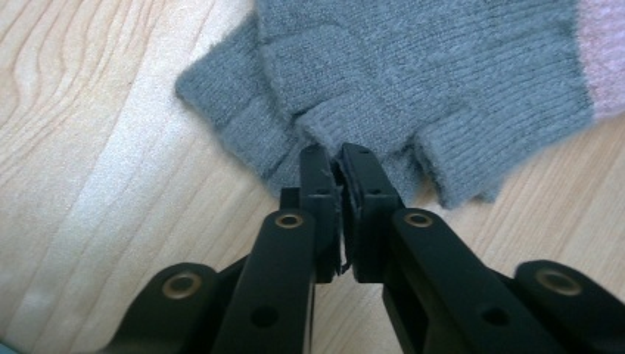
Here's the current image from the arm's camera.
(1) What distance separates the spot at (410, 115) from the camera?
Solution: 10.7 cm.
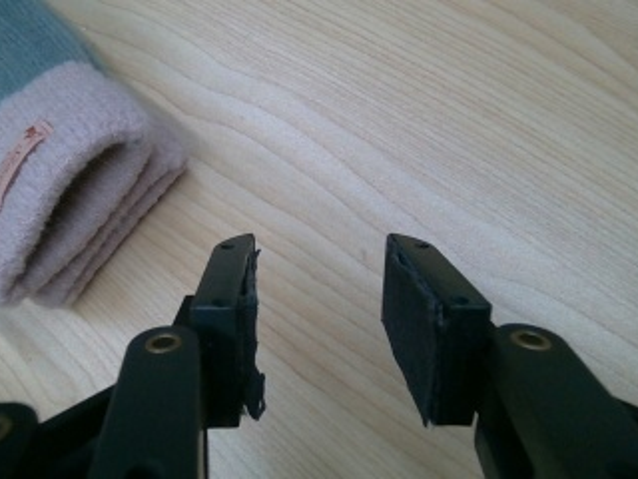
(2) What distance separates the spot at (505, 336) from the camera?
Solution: 7.2 cm.
